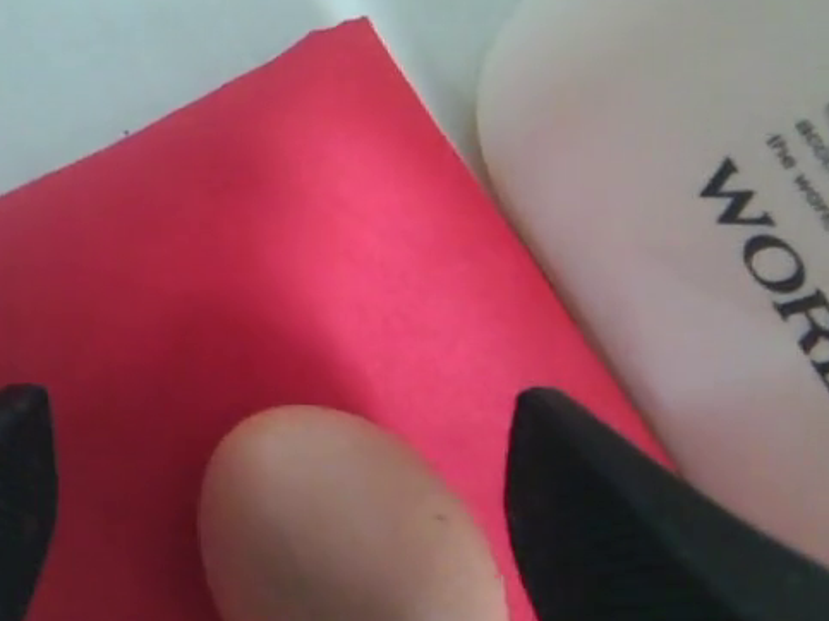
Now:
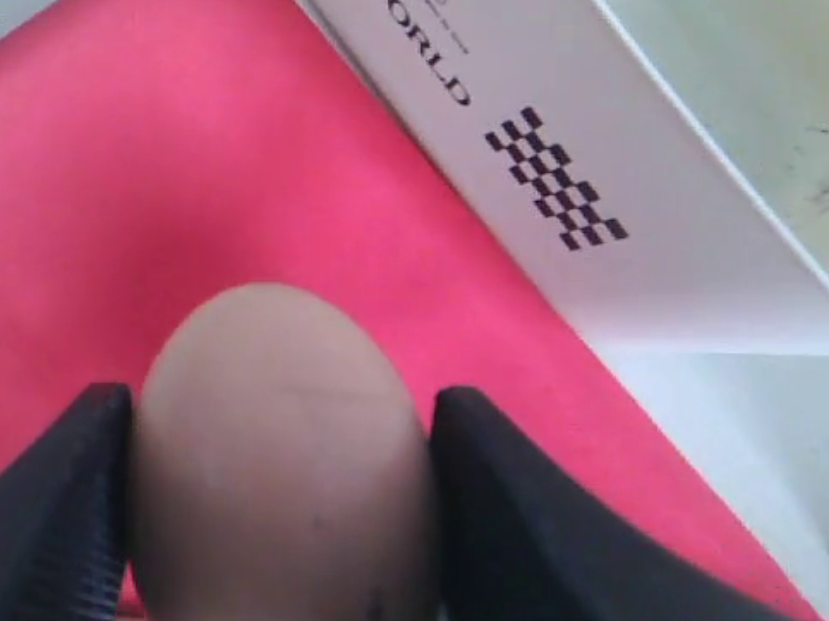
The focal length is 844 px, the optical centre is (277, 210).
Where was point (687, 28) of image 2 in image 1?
out of view
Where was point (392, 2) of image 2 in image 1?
[761, 245]
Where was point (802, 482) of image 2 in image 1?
out of view
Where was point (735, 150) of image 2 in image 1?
out of view
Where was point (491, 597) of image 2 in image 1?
on the gripper
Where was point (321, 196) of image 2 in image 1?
hidden
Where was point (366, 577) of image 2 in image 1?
moved
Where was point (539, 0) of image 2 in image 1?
out of view
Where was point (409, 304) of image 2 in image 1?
out of view
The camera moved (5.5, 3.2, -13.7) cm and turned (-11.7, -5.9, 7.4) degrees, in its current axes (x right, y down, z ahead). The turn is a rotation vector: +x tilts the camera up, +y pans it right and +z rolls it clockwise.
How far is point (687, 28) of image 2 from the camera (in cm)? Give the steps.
Match in image 1: out of view, so can't triangulate
Depth ≈ 35.8 cm
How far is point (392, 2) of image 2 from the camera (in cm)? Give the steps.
Match in image 1: (761, 245)
Lens distortion: small
With the camera's turn undone = (761, 245) rotated by (11.7, 5.9, -7.4) degrees = (885, -7)
Shift in x = 885 - 392 = 493 px
Pixels from centre = 885 - 277 = 608 px
Depth = (focal length * move right - pixels from centre * move ahead) / shift = (844 * 5.5 - 608 * (-13.7)) / 493 = (4642 - (-8329.6)) / 493 = 12971.6 / 493 = 26.3 cm
